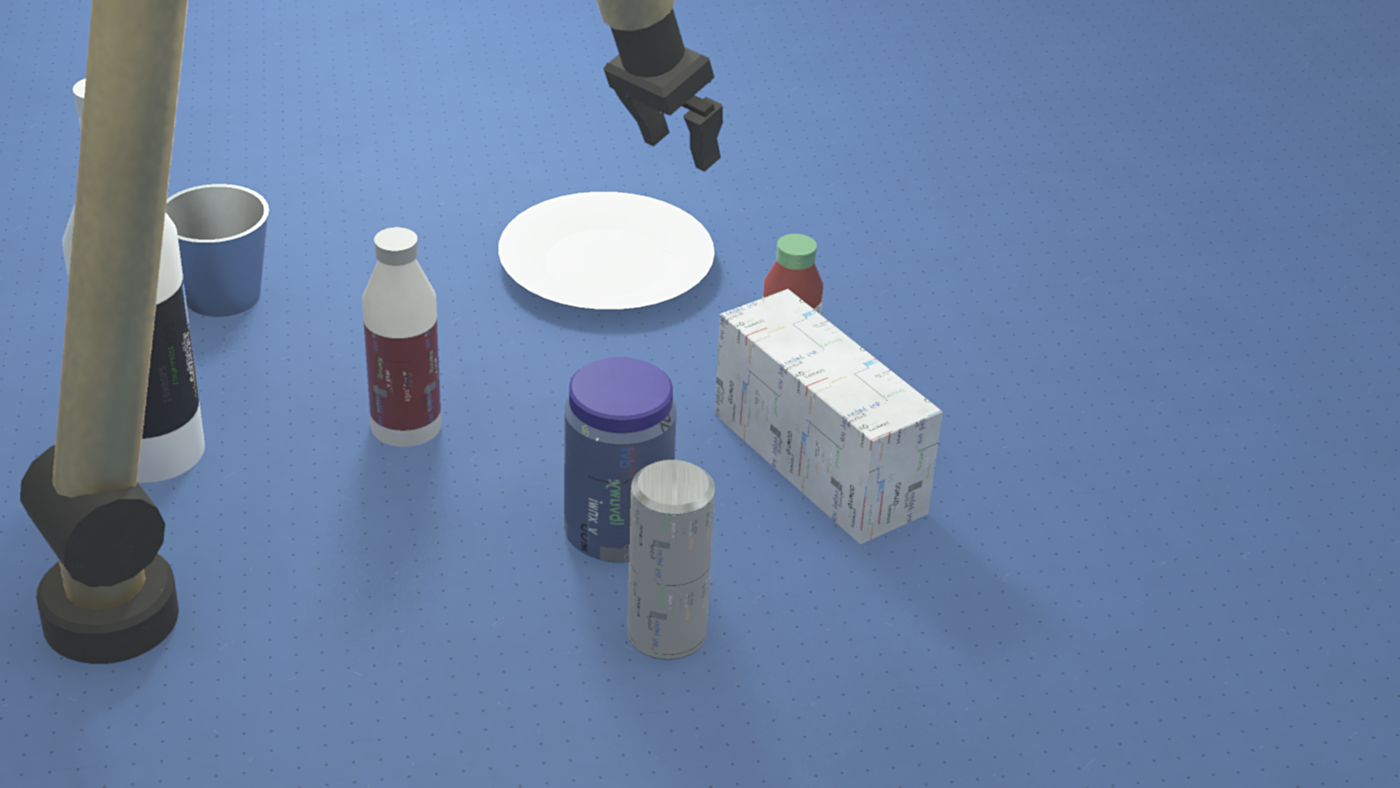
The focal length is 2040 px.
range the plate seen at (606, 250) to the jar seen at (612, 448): 1.4 ft.
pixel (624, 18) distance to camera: 4.4 ft.
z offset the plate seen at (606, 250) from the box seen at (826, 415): 1.0 ft.
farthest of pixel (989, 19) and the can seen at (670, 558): Pixel (989, 19).
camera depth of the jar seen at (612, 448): 4.5 ft.
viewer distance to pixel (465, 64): 6.6 ft.
